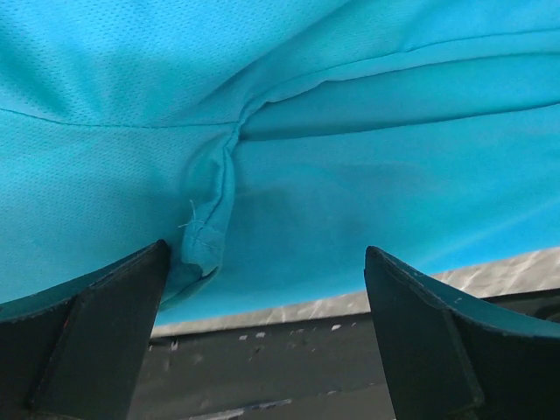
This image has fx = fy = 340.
**Determine whether the teal-blue cloth at (275,137) is within 0.039 m of the end-effector fingertips. True or false?**
false

